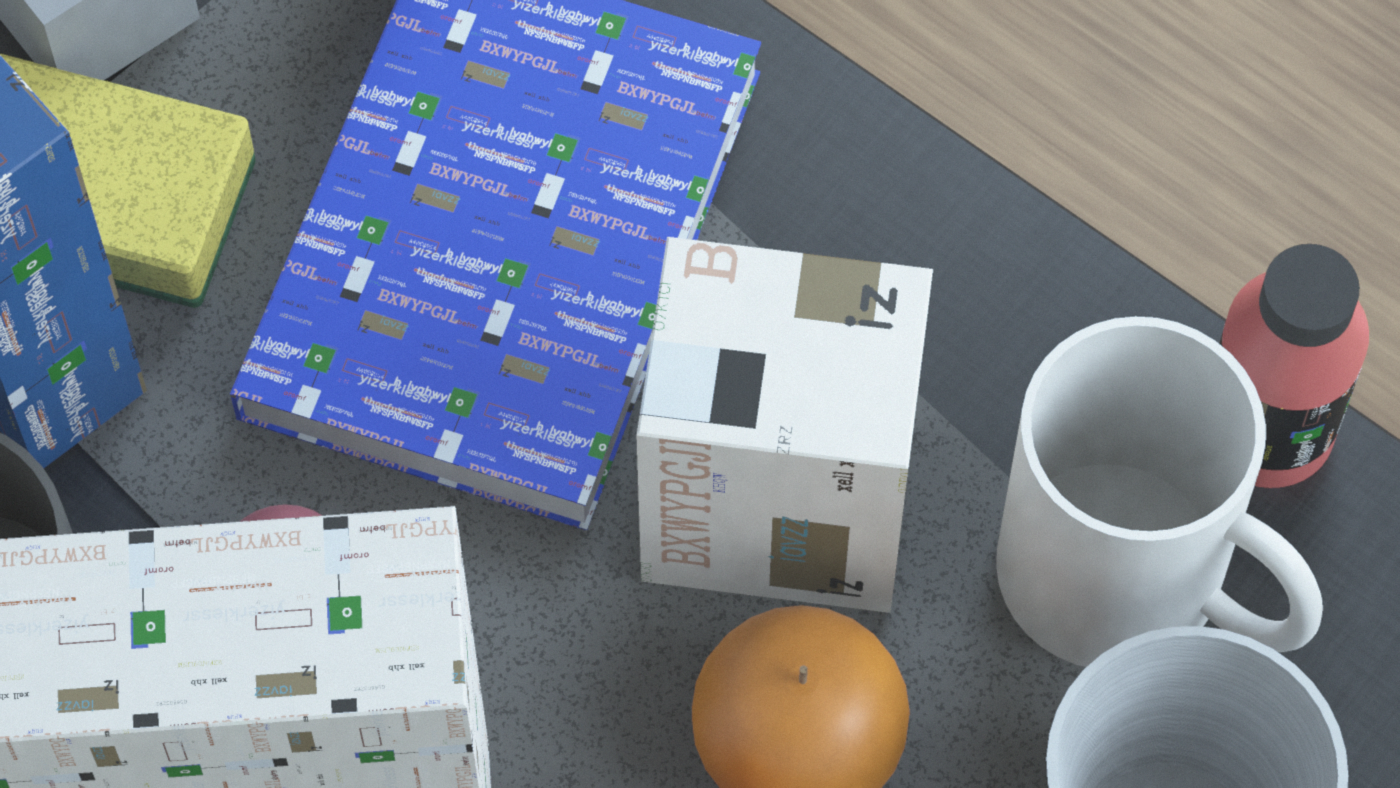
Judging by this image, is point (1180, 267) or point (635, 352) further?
point (1180, 267)

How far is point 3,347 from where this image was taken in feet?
4.212

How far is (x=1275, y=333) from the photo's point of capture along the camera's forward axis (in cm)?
128.7

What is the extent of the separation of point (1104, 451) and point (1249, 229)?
785 mm

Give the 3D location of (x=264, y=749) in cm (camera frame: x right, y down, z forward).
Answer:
(-12.2, 9.9, 114.0)

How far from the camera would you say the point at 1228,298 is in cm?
210.5

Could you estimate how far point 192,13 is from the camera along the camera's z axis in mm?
1435

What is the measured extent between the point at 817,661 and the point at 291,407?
206mm

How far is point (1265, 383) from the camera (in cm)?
130.2

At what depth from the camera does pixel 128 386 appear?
4.491 feet

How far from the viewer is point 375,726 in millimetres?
1129

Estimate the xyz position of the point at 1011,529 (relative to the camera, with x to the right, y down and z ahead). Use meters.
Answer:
(0.100, 0.043, 1.306)

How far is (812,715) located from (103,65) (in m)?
0.359

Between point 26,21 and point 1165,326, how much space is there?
412mm

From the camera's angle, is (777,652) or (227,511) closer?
(777,652)

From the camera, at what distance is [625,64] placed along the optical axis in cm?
140.9

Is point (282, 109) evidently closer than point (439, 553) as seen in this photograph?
No

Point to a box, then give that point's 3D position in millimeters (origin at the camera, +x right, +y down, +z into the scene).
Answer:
(779, 423), at (24, 9, 1243)
